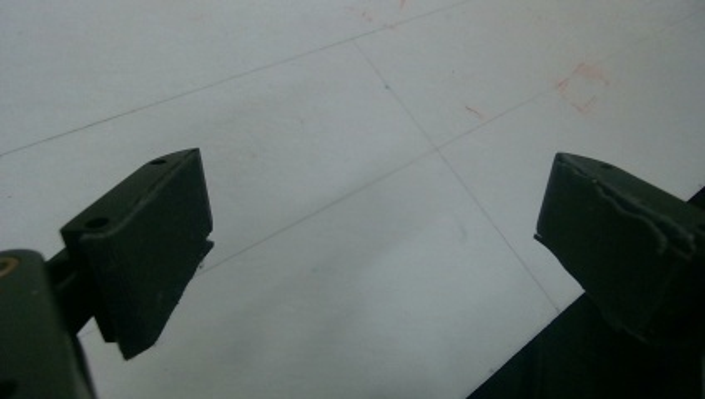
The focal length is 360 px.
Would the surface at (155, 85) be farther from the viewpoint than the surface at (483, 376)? yes
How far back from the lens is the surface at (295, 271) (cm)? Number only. 16.7
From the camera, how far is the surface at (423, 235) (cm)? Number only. 18.8
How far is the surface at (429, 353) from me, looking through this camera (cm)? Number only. 16.5
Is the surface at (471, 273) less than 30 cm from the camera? yes
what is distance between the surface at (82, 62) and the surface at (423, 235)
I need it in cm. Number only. 20.2
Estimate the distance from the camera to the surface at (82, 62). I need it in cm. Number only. 19.0
